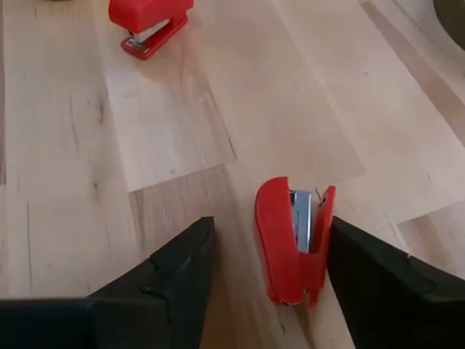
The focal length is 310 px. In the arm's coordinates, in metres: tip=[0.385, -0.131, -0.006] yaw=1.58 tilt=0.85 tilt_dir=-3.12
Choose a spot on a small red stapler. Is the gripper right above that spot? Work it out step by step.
Small red stapler: at (294, 237)
Going straight down, the gripper lands at: (273, 227)
Gap right in the picture ≈ 0.005 m
Gap up in the picture ≈ -0.007 m
Picture right, in the arm's axes = (cos(yaw), sin(yaw)) = (cos(1.58), sin(1.58)) = (-0.009, 1.000)
Picture up, in the arm's axes = (-sin(yaw), cos(yaw)) = (-1.000, -0.009)
Move = gap right × picture right + gap up × picture up = 0.005 × (-0.009, 1.000) + (-0.007) × (-1.000, -0.009) = (0.007, 0.005) m
Target = tip + move = (0.385, -0.131) + (0.007, 0.005) = (0.392, -0.126) m
Distance to move = √(0.007² + 0.005²) = 0.009 m
Lined up (within 0.02 m)? 0.009 < 0.02, so yes
